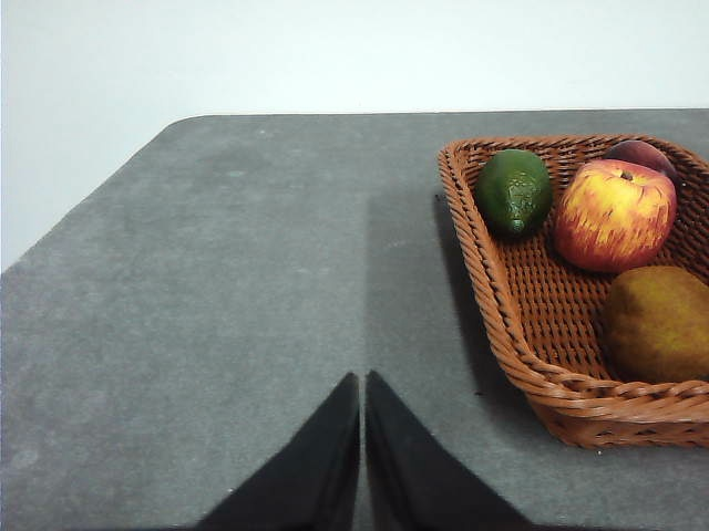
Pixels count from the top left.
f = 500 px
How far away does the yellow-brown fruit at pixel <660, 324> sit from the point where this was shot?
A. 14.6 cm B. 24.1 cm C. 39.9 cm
B.
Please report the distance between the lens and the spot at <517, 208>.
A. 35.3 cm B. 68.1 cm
A.
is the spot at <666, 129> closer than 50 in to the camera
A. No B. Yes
B.
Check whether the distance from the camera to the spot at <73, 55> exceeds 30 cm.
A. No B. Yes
B.
